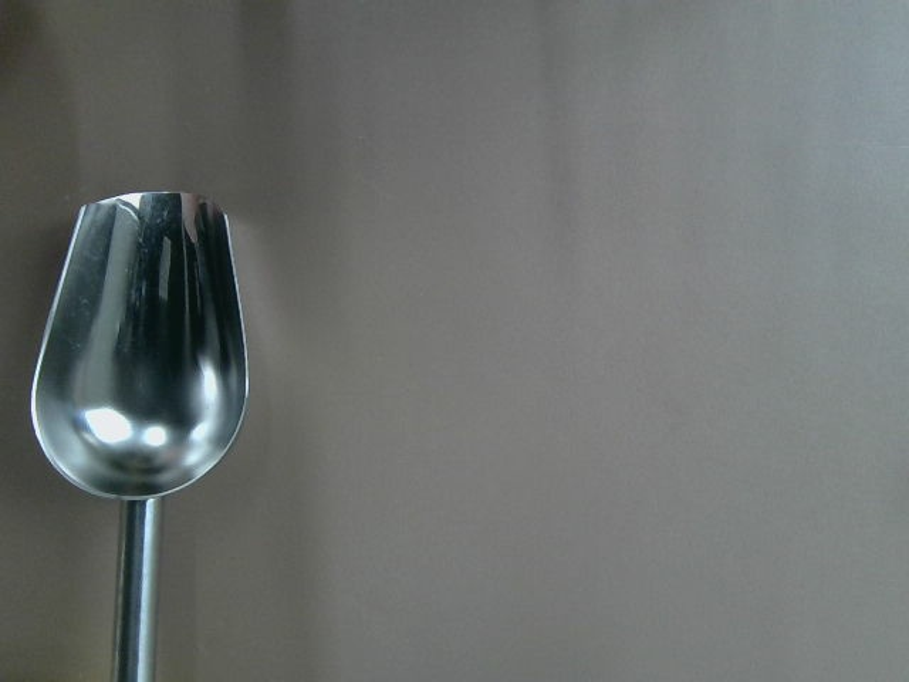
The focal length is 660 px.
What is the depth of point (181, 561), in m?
0.355
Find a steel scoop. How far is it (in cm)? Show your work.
Location: (139, 375)
Edge pixels: (31, 408), (223, 454)
Apparent span = √((223 - 31)² + (454 - 408)²) = 197 px
True span ≈ 8.9 cm
Depth = focal length × true span / apparent span = 660 × 8.9 / 197 = 29.8 cm
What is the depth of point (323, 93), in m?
0.340
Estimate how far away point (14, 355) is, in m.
0.340
